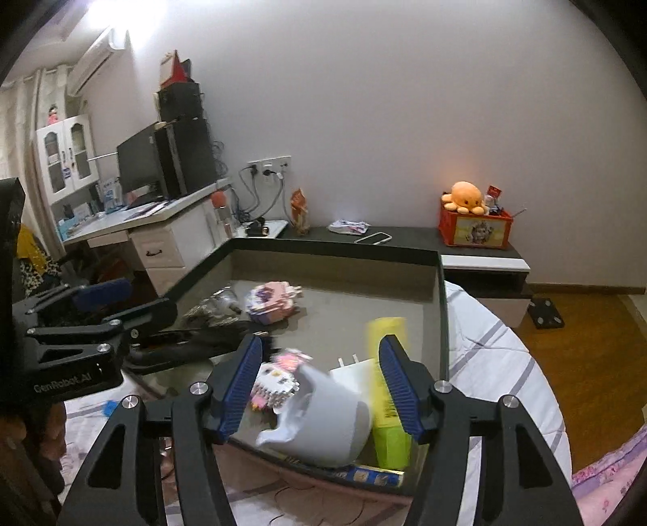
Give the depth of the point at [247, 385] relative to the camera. Roughly 0.092 meters from the viewpoint.
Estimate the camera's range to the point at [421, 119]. It's 0.877 meters away.
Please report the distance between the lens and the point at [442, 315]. It's about 0.180 meters away.
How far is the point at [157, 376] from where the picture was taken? About 0.153 meters from the camera.
